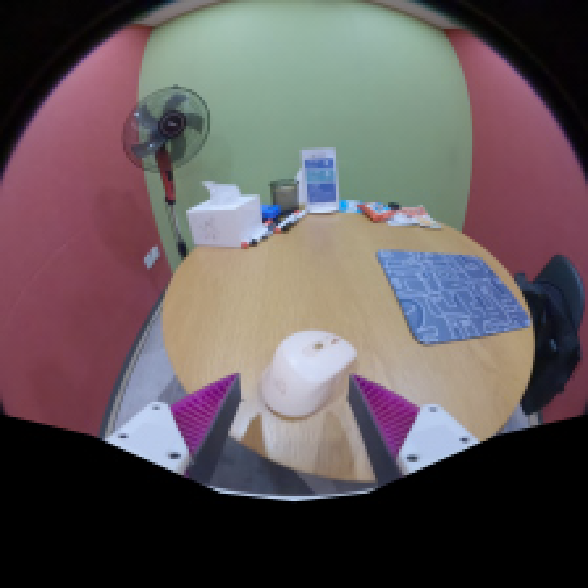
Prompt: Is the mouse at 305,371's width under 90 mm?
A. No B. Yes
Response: B

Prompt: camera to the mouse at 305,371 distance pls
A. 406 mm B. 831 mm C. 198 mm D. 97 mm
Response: C

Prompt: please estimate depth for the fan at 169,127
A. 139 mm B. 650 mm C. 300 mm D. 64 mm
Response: B

